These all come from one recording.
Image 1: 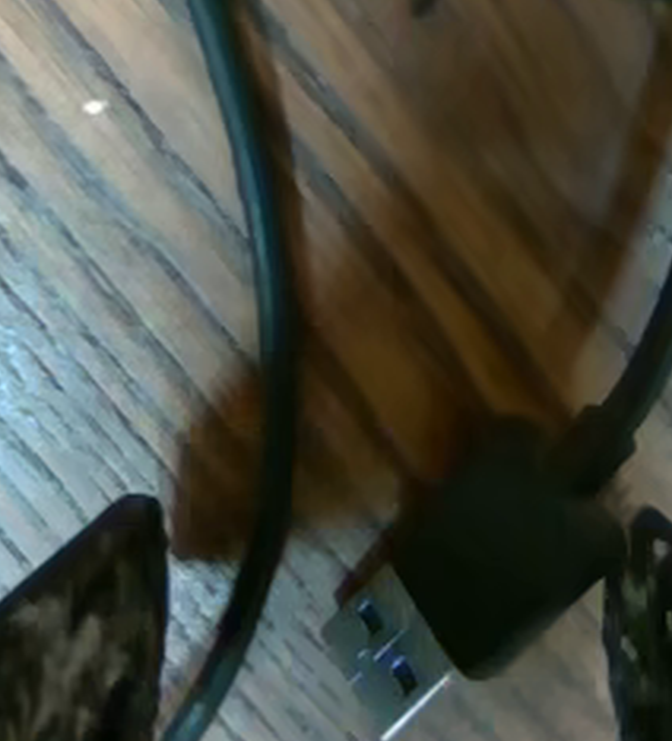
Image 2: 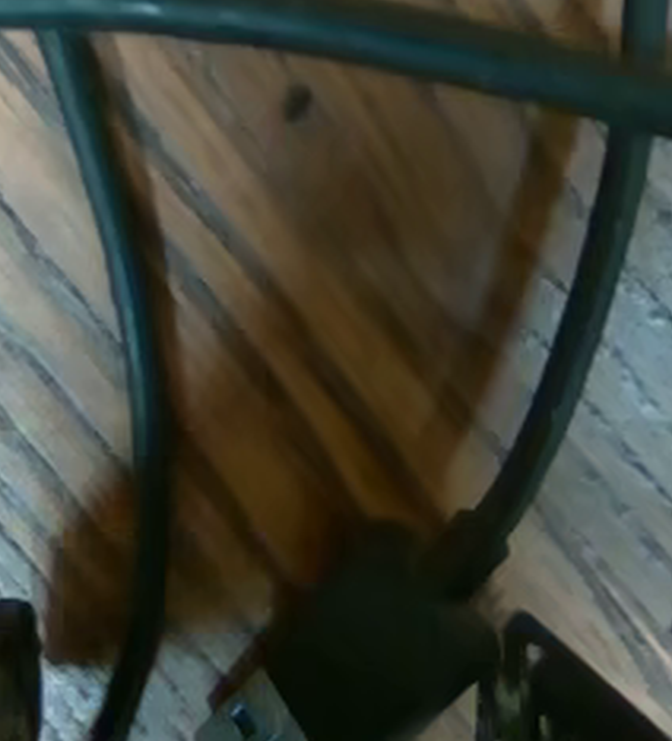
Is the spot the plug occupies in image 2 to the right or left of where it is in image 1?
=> left
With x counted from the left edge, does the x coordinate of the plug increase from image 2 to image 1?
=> yes
